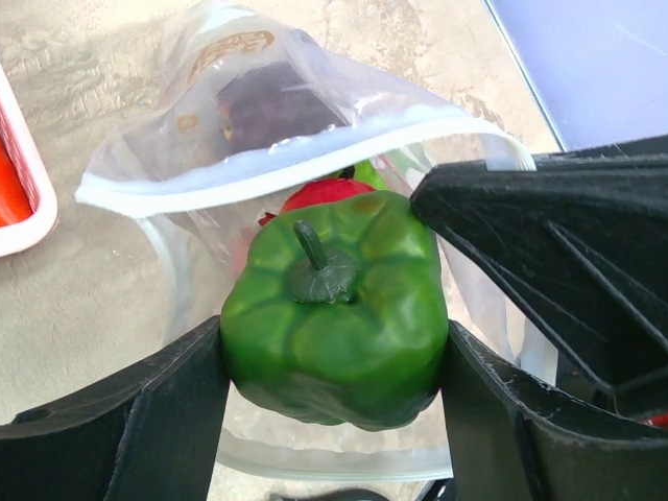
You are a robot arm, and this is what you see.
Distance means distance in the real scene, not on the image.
Tell me how far it is between the point at (74,150) and the point at (567,68). Answer: 0.525 meters.
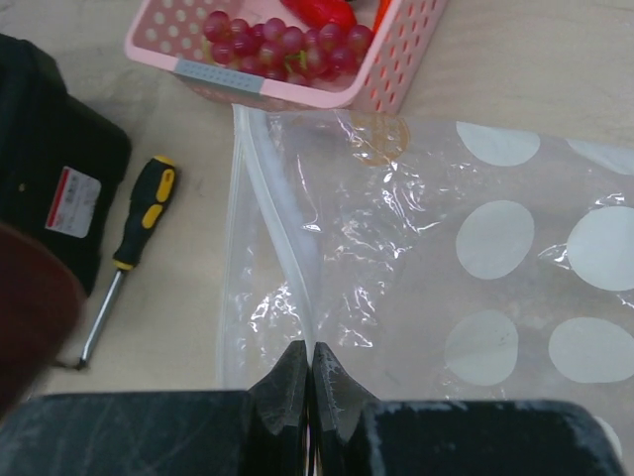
Tell me how far it is between the point at (563,283) and the point at (530,393). Answer: 0.063 meters.
